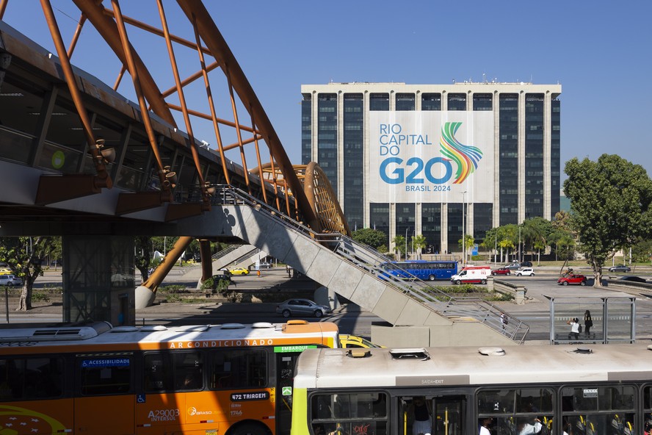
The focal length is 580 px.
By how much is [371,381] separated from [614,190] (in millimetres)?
54924

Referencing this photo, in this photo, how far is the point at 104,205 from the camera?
722 inches

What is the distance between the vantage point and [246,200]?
24.1 metres

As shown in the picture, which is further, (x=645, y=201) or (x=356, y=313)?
(x=645, y=201)

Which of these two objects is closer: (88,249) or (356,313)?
(88,249)

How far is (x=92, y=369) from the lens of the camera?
12.8 meters

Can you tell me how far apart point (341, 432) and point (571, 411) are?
390cm

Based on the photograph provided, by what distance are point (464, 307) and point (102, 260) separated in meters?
14.6

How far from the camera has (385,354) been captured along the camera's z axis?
10953 mm

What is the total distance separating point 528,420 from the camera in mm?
9633

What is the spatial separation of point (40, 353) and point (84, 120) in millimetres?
5588

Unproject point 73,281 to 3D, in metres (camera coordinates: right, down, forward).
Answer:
(-10.18, 2.58, 23.20)

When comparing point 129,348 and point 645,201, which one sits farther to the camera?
point 645,201

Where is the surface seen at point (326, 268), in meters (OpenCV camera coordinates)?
(0.01, 1.97, 22.28)

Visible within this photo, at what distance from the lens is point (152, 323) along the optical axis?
33.4 meters

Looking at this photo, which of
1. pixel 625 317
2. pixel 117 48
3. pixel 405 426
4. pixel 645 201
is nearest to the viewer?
pixel 405 426

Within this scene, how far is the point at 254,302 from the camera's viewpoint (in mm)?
46281

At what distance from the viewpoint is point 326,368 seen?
10000mm

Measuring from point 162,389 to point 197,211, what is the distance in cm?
1149

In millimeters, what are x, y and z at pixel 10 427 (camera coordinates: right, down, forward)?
(-6813, 4529, 12461)

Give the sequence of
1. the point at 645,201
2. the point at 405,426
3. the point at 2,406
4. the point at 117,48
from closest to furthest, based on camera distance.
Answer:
the point at 405,426
the point at 2,406
the point at 117,48
the point at 645,201

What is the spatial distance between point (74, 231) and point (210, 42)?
11849 mm

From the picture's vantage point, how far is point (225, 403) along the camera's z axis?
1305 cm
